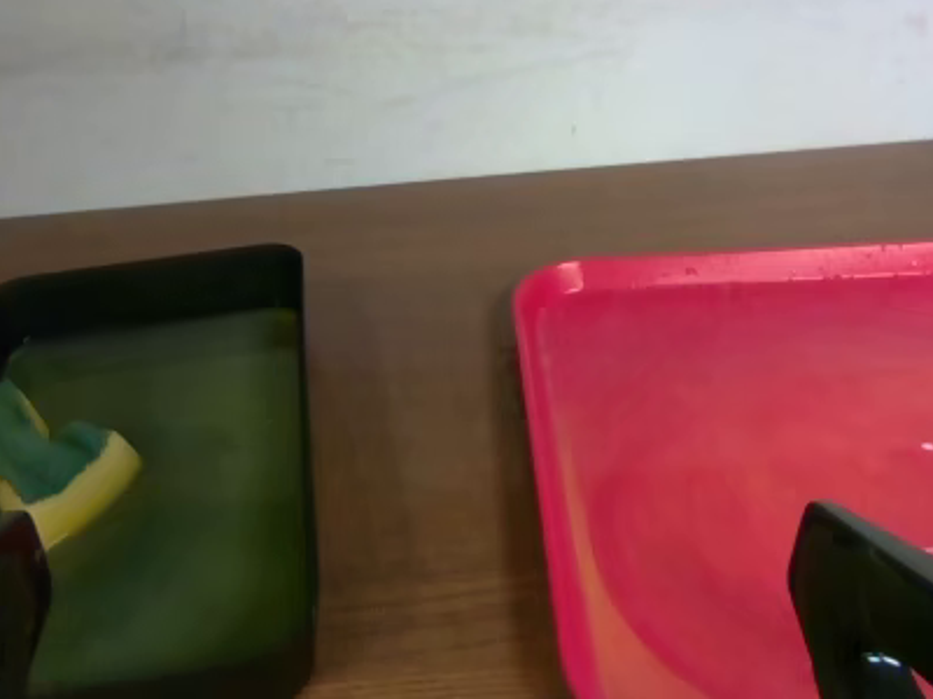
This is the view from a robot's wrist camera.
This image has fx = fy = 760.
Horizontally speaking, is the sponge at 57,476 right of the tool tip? no
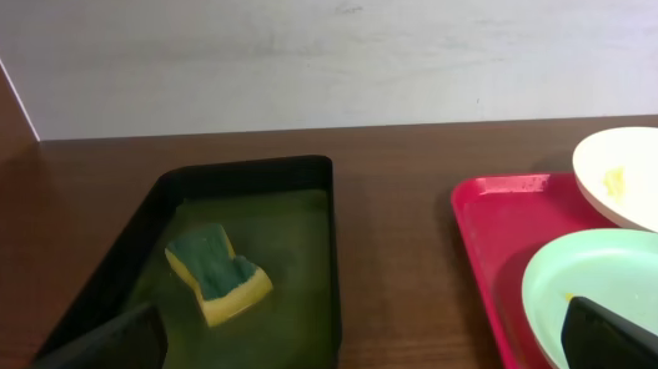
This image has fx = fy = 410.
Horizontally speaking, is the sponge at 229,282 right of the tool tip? no
